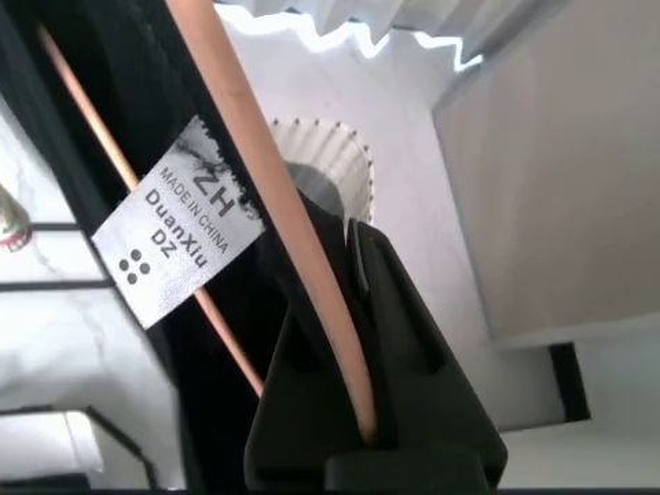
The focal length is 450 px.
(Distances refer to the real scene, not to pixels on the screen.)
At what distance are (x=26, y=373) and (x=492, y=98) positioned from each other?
4.520 feet

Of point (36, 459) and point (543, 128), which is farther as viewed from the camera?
point (543, 128)

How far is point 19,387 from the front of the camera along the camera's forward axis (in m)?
0.903

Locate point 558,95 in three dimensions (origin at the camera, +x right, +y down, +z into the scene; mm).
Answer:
(563, -375, 1117)

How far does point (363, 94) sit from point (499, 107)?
40.5 centimetres

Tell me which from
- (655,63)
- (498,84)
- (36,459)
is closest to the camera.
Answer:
(36,459)

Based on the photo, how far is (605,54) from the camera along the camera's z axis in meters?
1.011

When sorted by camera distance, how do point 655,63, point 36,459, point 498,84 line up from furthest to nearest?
point 498,84 → point 655,63 → point 36,459

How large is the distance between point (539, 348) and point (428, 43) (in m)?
1.049

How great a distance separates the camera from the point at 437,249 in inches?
52.73

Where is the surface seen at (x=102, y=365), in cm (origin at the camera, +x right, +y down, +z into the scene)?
(-51.7, 26.7, 97.2)

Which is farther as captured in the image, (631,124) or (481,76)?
(481,76)

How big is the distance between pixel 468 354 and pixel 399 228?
16.06 inches

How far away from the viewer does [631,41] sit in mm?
962

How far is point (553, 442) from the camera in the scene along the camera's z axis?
110.7 cm

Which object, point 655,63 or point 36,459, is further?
point 655,63

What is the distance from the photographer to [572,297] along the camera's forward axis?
1.090 meters

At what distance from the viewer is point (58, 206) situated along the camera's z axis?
101.1cm

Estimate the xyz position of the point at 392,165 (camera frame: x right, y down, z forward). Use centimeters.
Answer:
(18.6, -24.7, 135.9)

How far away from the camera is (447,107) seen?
4.795 feet

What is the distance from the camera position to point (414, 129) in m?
1.424

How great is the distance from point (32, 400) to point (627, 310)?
129.9 cm

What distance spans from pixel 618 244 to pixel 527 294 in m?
0.269
